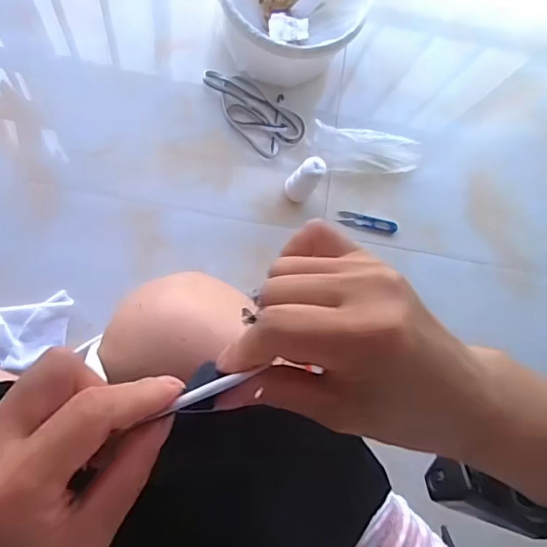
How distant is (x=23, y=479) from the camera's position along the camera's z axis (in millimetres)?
163

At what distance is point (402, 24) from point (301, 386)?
39.53 inches

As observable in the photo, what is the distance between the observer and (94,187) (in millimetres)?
771

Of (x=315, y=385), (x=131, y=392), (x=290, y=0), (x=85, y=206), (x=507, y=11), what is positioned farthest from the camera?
(x=507, y=11)

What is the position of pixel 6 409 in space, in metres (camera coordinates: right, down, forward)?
(-0.096, 0.049, 0.180)

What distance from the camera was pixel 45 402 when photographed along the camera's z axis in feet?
0.60

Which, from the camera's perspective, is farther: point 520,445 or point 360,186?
point 360,186

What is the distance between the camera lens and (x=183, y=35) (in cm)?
114.1

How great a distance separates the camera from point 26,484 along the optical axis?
16.3 cm

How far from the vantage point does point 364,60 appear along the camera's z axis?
3.572ft

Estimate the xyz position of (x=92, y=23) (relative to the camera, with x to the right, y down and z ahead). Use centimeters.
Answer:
(-42.8, -58.9, 115.1)

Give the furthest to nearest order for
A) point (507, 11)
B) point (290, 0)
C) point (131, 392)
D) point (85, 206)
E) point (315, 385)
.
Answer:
point (507, 11), point (290, 0), point (85, 206), point (315, 385), point (131, 392)

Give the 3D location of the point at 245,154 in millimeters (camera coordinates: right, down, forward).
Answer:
(-47, -196, 829)

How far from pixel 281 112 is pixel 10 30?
966 mm

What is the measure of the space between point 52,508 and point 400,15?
42.70 inches

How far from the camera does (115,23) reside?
45.40 inches

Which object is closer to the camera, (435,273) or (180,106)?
(180,106)

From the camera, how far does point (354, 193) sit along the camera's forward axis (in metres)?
0.85

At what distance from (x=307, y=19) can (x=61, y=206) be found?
492 mm

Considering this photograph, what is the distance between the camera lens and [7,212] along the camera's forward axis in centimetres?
72.2

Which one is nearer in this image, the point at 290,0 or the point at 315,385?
the point at 315,385

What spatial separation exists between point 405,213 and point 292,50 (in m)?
0.32
